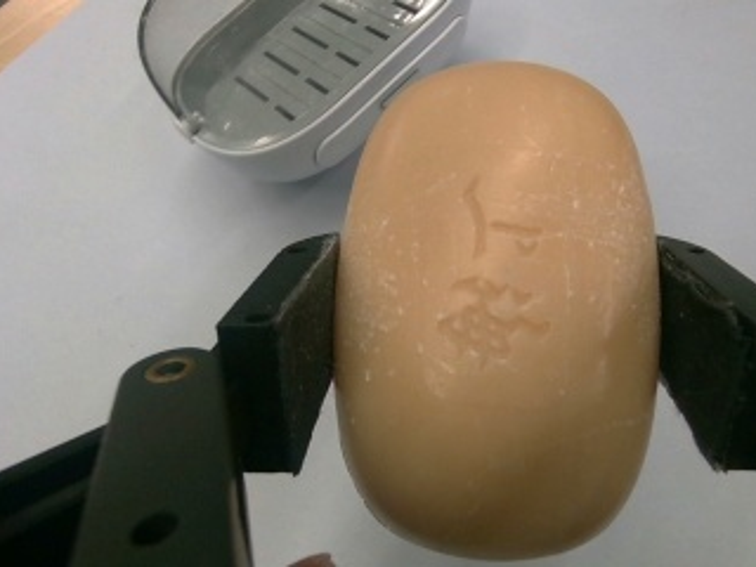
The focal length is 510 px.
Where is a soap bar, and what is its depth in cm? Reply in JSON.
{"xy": [497, 301], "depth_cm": 8.1}
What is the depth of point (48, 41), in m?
0.26
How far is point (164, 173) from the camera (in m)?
0.24
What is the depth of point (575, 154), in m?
0.09
